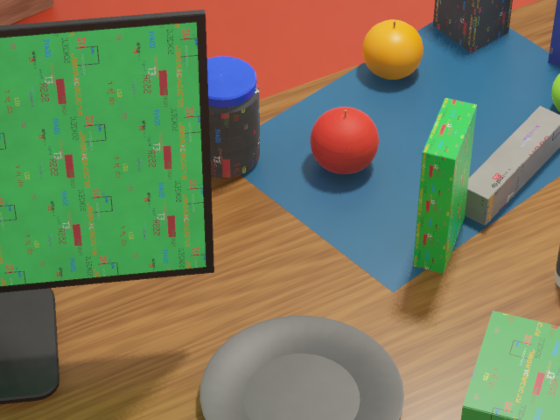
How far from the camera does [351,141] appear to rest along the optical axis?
2.06m

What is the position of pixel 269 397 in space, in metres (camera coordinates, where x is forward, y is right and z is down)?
(1.857, -0.012, 0.202)

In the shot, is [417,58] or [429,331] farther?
[417,58]

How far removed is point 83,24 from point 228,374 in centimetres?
45.6

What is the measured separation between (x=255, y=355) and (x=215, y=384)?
0.201 ft

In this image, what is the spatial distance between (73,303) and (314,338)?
28.1cm

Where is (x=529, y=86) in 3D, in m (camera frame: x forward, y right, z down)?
(2.231, 0.324, -0.160)

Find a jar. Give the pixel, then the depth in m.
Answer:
[233,116], 2.030 m

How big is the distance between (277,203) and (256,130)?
9.1cm

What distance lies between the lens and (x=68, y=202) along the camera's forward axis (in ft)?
5.80

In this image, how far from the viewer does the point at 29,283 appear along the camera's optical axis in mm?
1842

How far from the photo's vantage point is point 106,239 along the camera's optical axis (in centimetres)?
181.1

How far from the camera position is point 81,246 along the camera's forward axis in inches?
71.41

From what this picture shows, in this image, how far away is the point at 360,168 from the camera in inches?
81.98

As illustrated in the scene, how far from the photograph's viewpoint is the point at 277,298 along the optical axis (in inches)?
77.35

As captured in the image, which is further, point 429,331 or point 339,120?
point 339,120

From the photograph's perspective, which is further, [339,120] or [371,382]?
[339,120]

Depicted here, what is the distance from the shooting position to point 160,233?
71.48 inches
